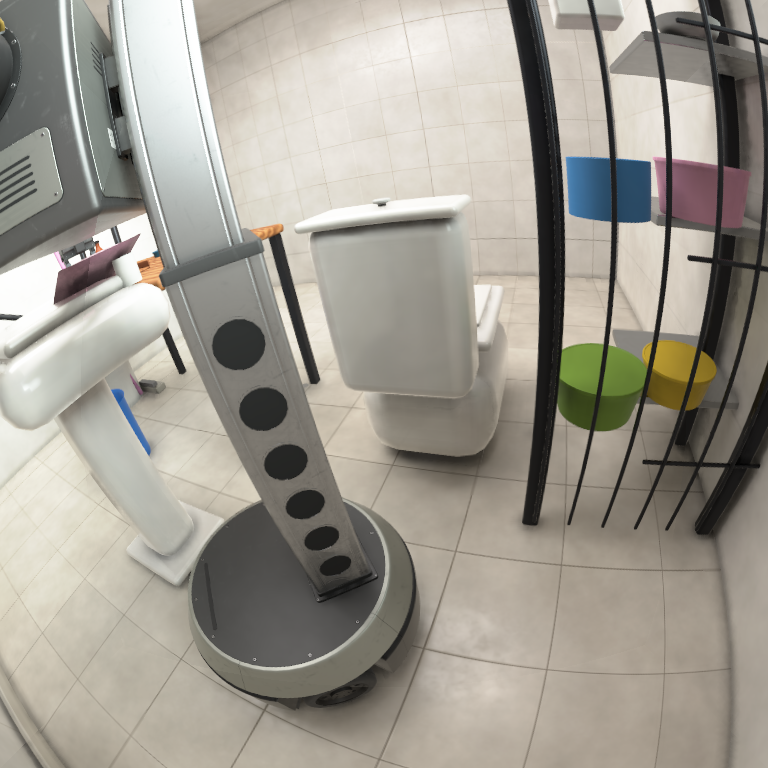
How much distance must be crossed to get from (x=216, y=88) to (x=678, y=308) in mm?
3974

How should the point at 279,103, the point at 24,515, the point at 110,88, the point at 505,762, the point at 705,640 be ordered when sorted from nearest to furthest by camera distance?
1. the point at 110,88
2. the point at 505,762
3. the point at 705,640
4. the point at 24,515
5. the point at 279,103

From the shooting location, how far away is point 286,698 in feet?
1.967

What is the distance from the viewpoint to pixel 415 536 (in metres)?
1.070

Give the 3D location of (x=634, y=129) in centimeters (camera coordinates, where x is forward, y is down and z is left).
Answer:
(150.9, -142.7, -140.5)

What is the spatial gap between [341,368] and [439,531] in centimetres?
55.2

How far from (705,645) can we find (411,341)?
1095 mm

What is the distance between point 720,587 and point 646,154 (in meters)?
1.937

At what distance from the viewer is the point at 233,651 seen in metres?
0.588

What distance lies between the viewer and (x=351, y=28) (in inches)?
81.18

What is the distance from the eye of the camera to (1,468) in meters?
1.530

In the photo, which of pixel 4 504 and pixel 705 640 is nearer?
pixel 705 640

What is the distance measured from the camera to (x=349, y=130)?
259.3 centimetres

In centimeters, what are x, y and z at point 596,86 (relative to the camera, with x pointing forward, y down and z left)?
(178.7, -202.0, -144.3)

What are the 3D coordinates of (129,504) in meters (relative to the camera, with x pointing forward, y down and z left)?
(0.920, 0.352, 0.743)

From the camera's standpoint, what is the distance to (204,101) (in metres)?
0.291

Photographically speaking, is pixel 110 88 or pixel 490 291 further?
pixel 490 291

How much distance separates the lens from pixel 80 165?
0.210 meters

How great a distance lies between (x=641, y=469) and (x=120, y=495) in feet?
5.359

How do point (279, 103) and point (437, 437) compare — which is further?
point (279, 103)

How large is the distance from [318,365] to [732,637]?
2.104 meters

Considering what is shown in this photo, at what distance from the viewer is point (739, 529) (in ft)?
2.141

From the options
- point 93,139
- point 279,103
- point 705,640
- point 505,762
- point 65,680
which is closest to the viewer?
point 93,139
